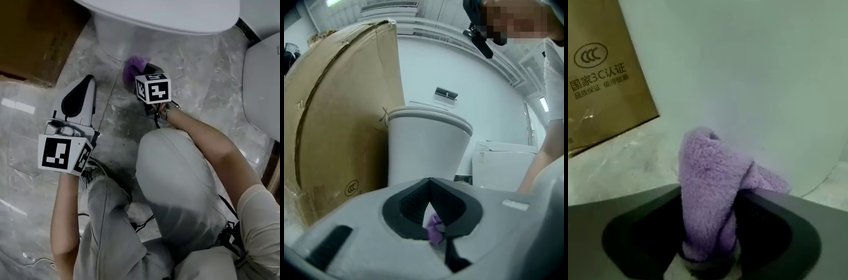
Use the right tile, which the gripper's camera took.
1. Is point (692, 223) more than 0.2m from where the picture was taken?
No.
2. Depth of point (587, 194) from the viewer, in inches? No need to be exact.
About 8in.
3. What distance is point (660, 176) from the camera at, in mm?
About 222mm.
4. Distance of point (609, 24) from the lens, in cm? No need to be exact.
About 20cm.
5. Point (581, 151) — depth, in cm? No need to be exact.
About 27cm.
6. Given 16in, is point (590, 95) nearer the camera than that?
Yes.
